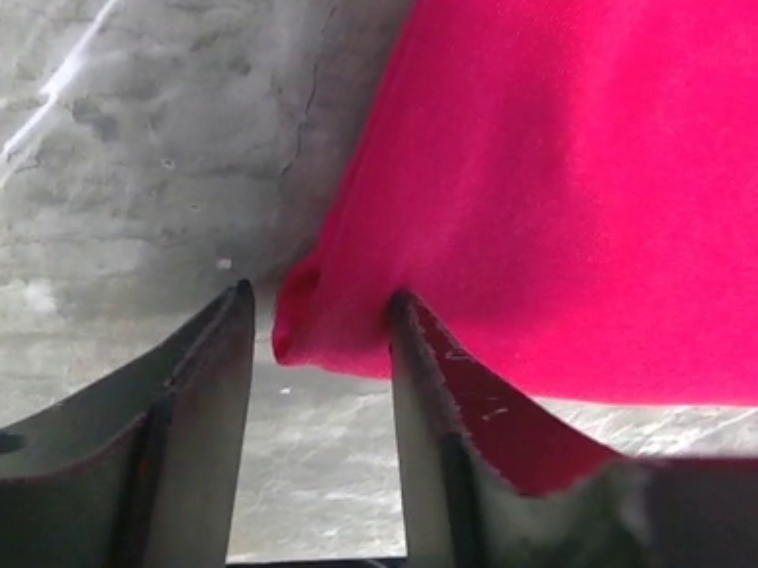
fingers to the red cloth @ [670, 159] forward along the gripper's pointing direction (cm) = 1.9
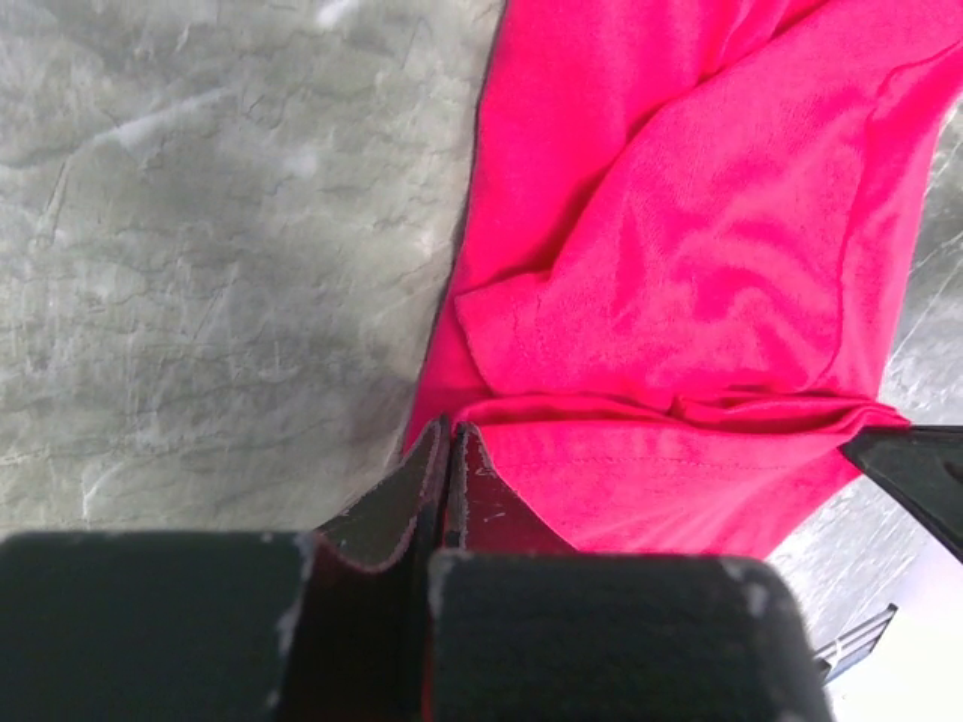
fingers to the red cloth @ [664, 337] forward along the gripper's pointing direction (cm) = 5.3
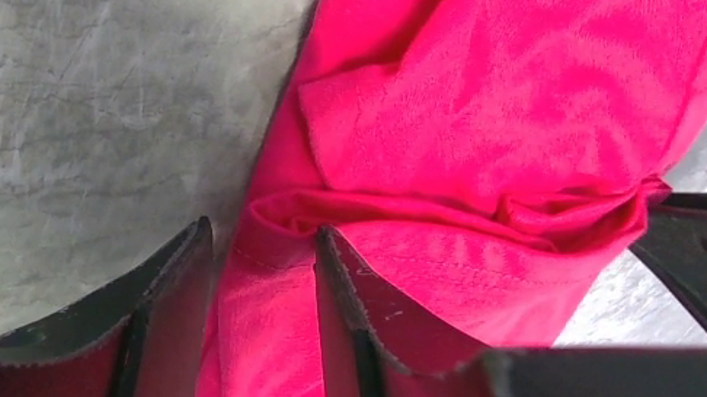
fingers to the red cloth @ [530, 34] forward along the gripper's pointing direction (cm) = 5.5
